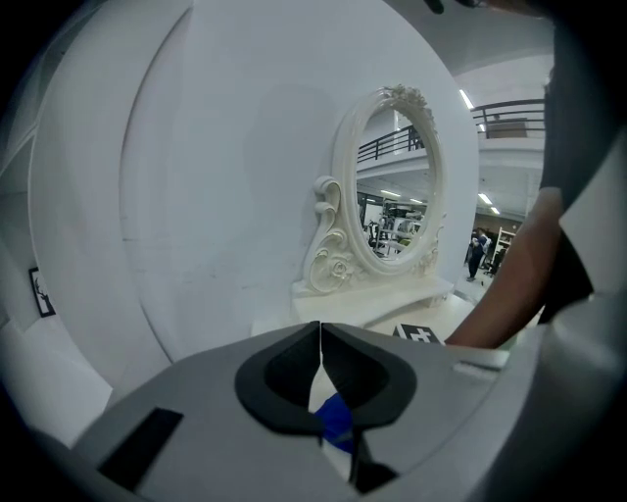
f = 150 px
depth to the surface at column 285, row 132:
31.0 cm.
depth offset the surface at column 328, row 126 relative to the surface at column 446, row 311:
-17.7 cm.
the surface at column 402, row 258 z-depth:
54.9 cm.
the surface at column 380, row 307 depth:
40.6 cm.
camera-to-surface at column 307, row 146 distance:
33.7 cm.
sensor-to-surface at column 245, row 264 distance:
36.9 cm.
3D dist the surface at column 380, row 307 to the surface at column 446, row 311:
42.2 cm.
